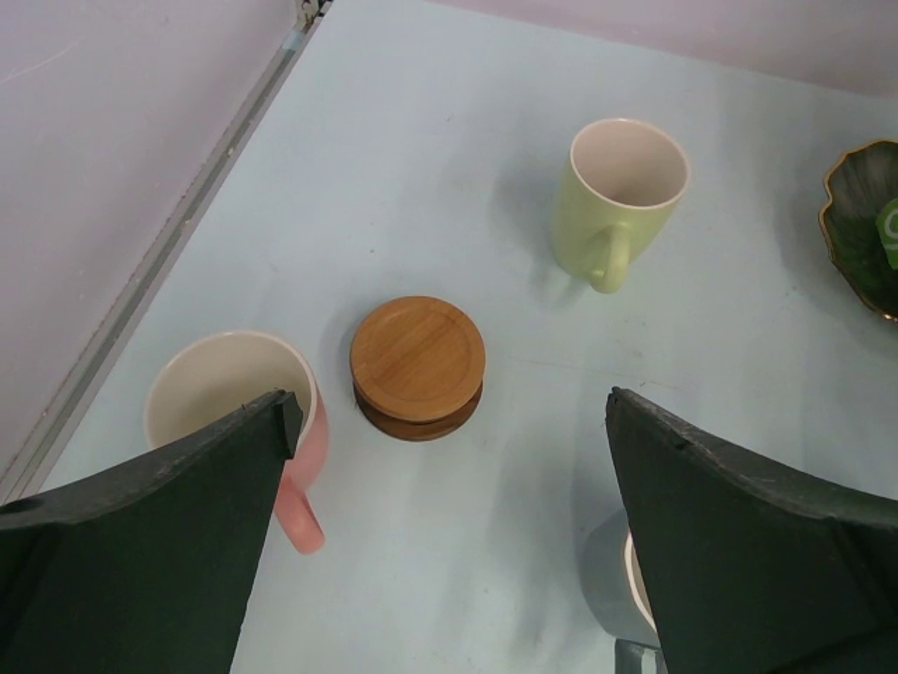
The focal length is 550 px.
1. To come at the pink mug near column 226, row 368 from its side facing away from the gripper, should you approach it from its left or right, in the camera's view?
left
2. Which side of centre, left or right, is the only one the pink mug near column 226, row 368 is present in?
left
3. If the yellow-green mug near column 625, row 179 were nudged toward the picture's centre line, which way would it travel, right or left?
left
